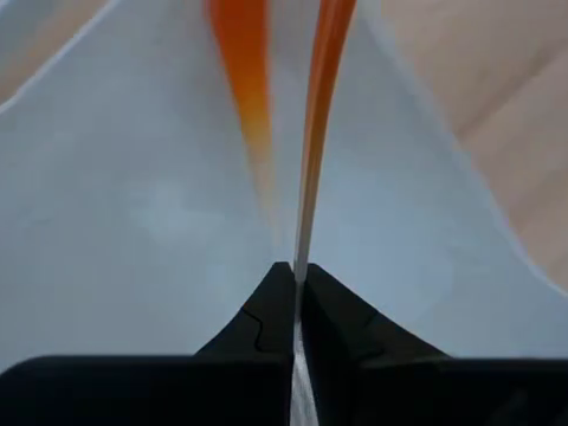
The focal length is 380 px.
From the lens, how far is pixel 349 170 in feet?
0.58

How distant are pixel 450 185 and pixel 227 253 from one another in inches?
4.43

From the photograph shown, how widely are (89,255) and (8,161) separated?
49mm

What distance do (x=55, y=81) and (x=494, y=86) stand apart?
187 millimetres

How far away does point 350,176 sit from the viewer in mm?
178

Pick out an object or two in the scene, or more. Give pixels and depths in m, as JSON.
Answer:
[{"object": "orange-handled fork", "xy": [317, 107], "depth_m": 0.165}]

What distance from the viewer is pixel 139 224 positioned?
0.16m

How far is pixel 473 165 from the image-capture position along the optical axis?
189 mm

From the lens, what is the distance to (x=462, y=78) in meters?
0.17

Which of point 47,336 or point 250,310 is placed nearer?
point 250,310

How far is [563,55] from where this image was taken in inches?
7.18

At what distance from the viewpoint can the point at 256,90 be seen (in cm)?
15.8

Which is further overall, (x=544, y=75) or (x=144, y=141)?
(x=544, y=75)

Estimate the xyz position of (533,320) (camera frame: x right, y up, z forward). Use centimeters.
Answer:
(14.5, -6.2, 22.8)

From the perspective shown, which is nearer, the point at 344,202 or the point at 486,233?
the point at 344,202

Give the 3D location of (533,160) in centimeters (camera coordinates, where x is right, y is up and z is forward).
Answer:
(12.4, 2.6, 19.6)

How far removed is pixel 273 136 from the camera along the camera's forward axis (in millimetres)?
165

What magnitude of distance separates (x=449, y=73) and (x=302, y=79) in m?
0.07
